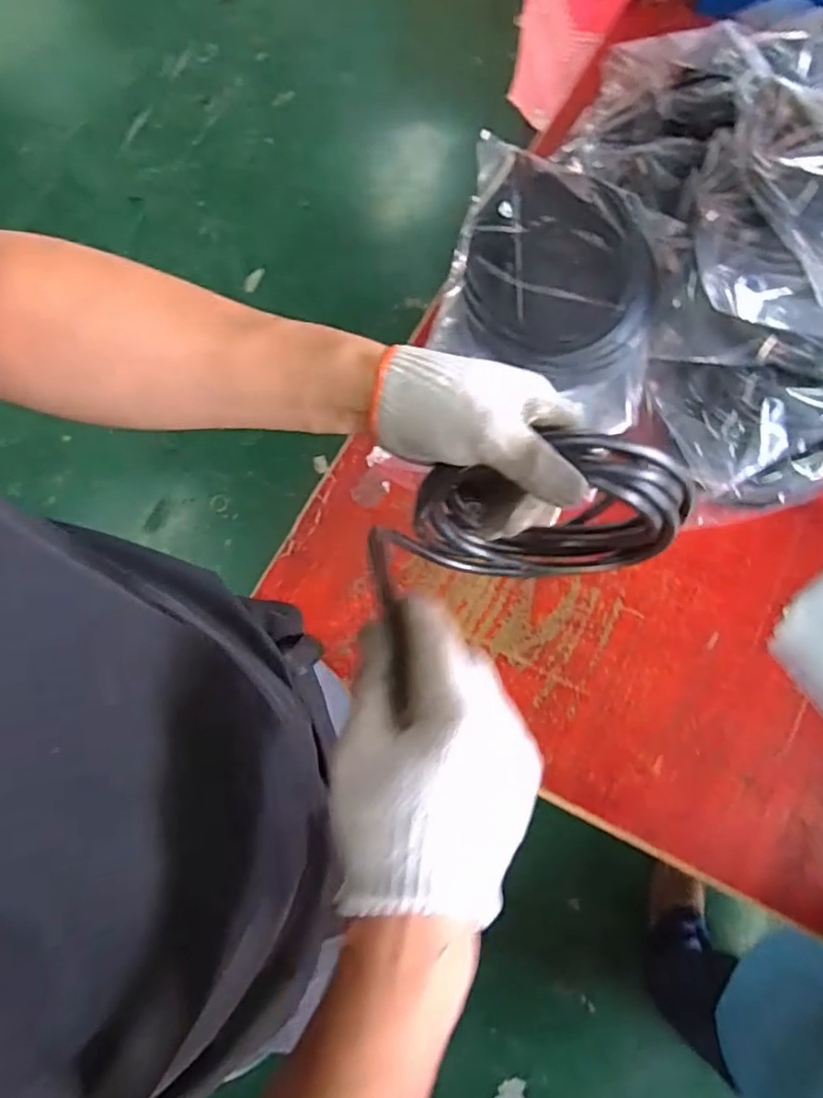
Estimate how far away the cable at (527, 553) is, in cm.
46.9
